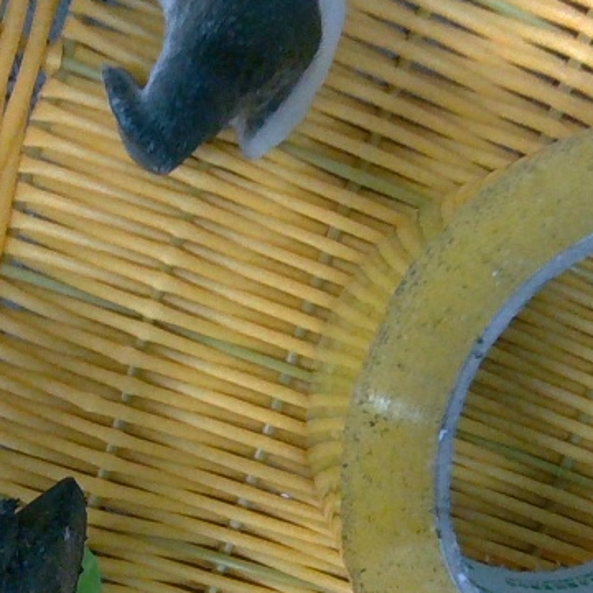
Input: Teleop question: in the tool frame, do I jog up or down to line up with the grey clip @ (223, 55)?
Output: up
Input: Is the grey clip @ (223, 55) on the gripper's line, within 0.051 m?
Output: no
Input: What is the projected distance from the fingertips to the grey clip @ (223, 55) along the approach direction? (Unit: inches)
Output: 1.1 in
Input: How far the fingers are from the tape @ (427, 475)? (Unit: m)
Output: 0.012 m
